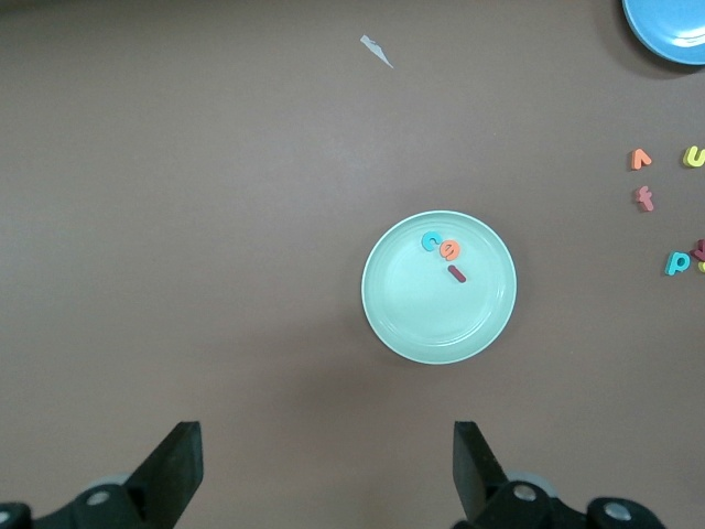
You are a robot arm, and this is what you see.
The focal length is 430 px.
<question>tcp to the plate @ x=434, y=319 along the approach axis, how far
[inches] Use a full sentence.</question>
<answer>In the gripper's forward direction, the gap from the tips to the plate @ x=434, y=319 measures 15.6 in.</answer>
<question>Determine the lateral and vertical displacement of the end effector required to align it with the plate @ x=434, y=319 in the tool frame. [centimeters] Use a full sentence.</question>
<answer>To center the plate @ x=434, y=319 on the tool axis, the gripper moves 11.3 cm to the right and 3.8 cm down.</answer>
